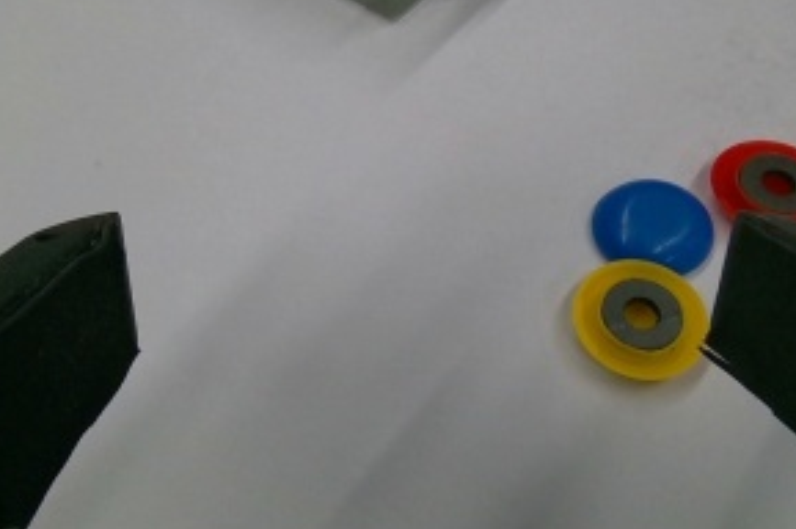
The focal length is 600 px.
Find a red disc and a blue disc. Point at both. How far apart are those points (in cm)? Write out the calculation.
Red disc: pixel (772, 180), depth ≈ 14.8 cm
Blue disc: pixel (648, 219), depth ≈ 15.0 cm
Gap across the image ≈ 3.2 cm
Depth gap = 15.0 - 14.8 = 0.2 cm
Total distance = sqrt(gap across the image^2 + depth gap^2) = sqrt(3.2^2 + 0.2^2) = 3.2 cm
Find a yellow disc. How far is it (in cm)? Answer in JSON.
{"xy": [665, 326], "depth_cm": 13.4}
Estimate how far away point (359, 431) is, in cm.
14.2
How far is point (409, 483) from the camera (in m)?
0.13
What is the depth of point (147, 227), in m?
0.18
